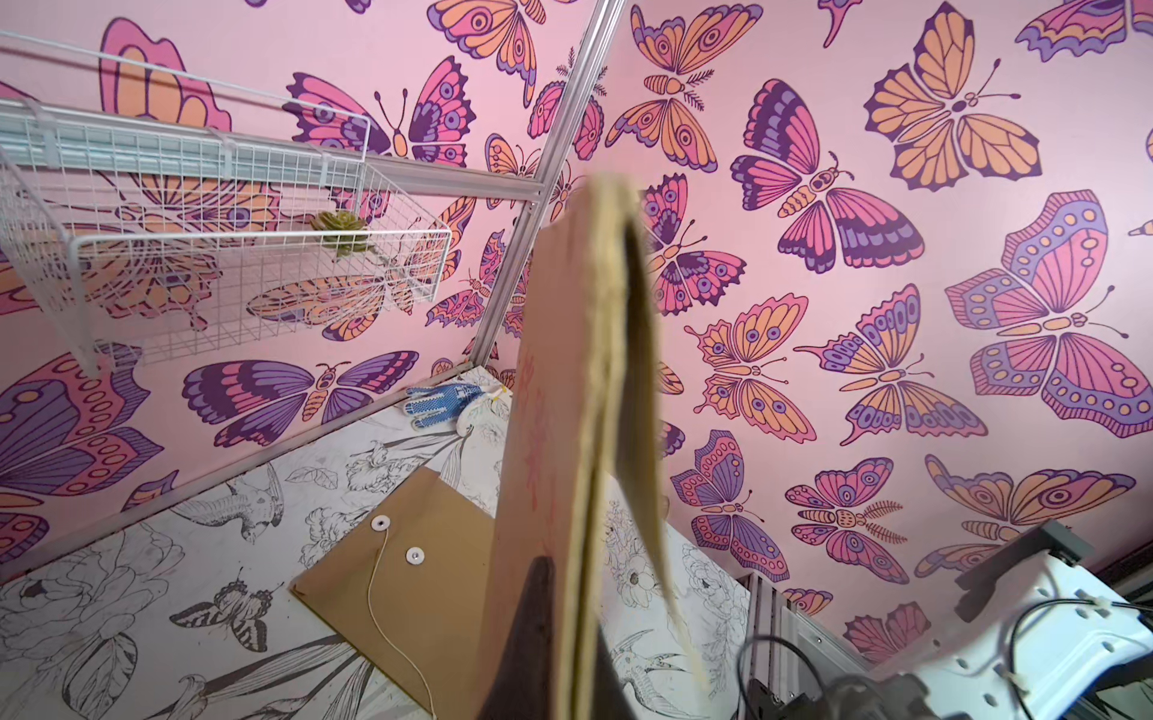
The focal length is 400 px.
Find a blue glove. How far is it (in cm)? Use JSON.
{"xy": [438, 403], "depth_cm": 78.4}
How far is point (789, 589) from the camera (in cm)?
77.5
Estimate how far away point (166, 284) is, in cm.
39.5
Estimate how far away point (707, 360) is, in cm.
74.7
